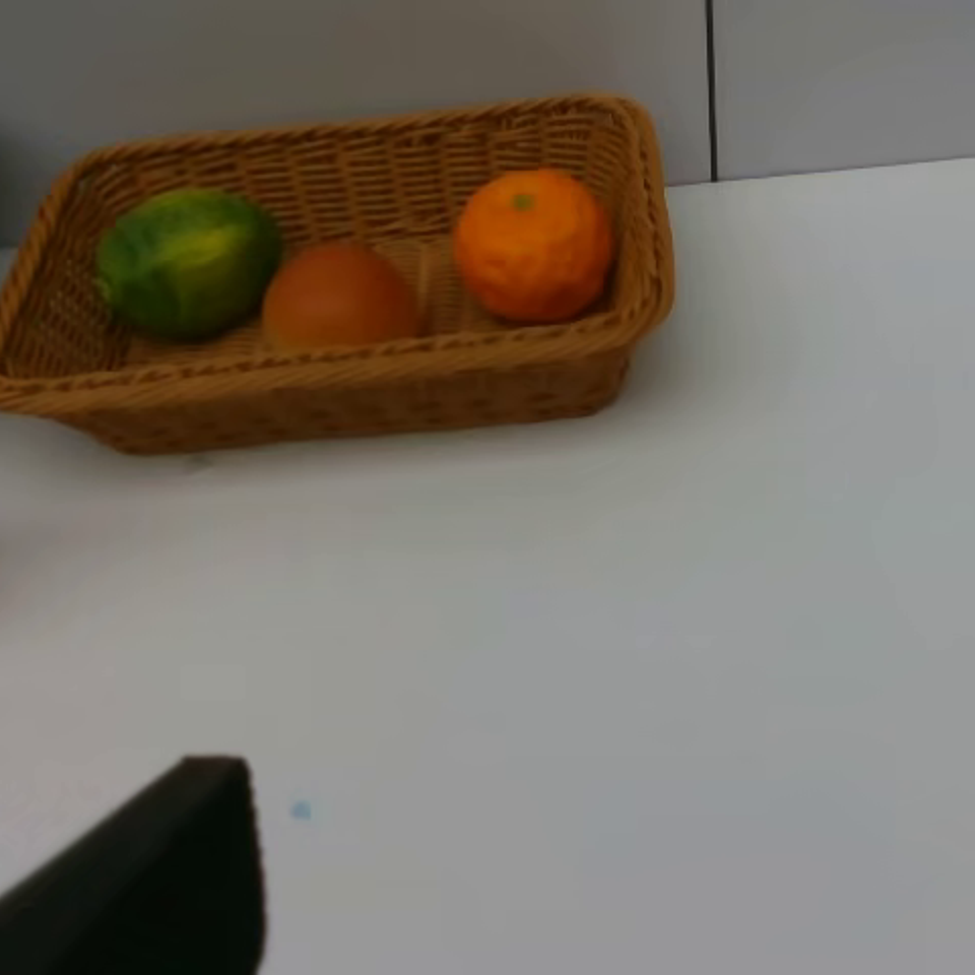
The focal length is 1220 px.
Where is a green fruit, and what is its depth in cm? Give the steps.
Position in the image: (185, 263)
Edges: (188, 189), (188, 340)
Size in pixels = 340 - 189 = 151 px
Physical size ≈ 7.0 cm
Distance = focal length · physical size / size in pixels = 1220 · 7.0 / 151 = 56.6 cm
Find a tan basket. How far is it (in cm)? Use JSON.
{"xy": [388, 183], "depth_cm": 65.8}
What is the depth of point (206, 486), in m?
0.561
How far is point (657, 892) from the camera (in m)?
0.405
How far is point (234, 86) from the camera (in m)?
0.641
